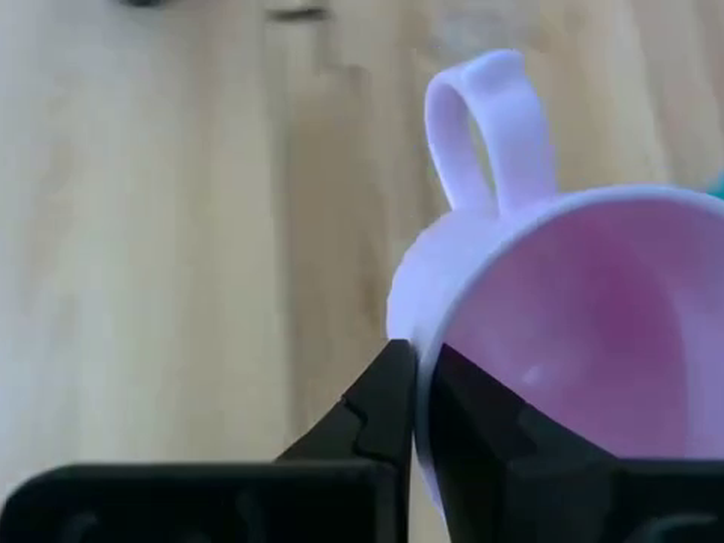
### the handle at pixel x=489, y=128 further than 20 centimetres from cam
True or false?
false

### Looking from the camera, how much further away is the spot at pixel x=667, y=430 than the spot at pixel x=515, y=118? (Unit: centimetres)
approximately 2.3 centimetres

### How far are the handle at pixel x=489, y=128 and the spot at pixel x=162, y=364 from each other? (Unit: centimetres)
approximately 38.0 centimetres

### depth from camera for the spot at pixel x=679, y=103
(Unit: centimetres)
approximately 40.0 centimetres

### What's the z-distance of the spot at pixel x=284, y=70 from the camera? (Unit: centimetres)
approximately 45.8 centimetres

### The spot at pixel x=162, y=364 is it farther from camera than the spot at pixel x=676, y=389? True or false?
true

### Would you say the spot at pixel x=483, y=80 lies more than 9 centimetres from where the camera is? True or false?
true

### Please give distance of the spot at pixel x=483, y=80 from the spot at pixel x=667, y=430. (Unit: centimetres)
approximately 10.8 centimetres

